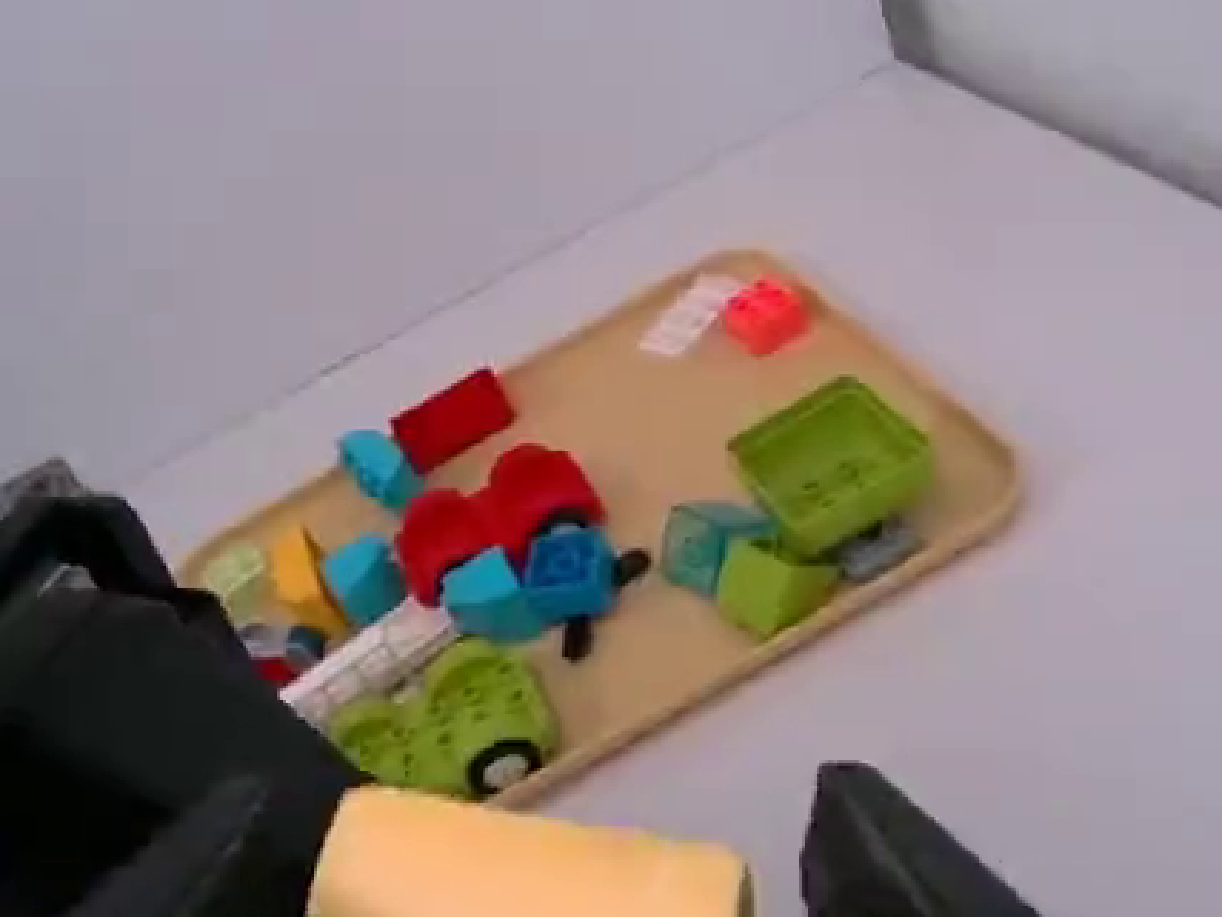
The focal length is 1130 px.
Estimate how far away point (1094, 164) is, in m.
0.590
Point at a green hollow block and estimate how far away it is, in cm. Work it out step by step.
Location: (766, 589)
Edge pixels: (721, 572), (814, 608)
Size in the image = √((814 - 721)² + (608 - 572)²) = 100 px
Actual size ≈ 3.8 cm
Depth = focal length × actual size / size in the image = 1130 × 3.8 / 100 = 42.9 cm
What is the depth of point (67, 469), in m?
0.740
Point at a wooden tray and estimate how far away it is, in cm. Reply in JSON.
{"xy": [646, 421], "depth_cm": 57.1}
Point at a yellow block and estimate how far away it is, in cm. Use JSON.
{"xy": [298, 555], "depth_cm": 55.2}
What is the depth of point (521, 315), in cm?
71.3
